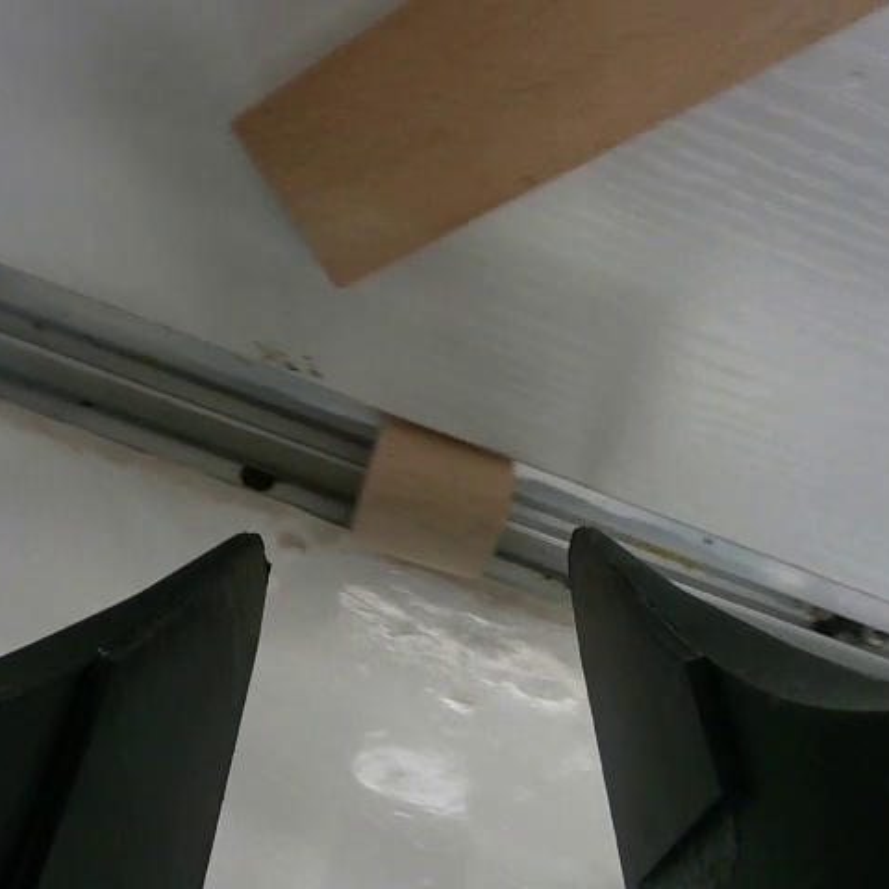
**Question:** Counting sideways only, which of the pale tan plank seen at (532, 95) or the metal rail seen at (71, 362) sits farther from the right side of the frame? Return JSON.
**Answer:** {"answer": "the metal rail"}

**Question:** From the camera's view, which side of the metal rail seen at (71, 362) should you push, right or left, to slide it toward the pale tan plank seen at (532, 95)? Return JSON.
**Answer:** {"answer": "left"}

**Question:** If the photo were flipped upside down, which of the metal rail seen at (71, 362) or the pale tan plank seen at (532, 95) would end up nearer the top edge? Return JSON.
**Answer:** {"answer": "the metal rail"}

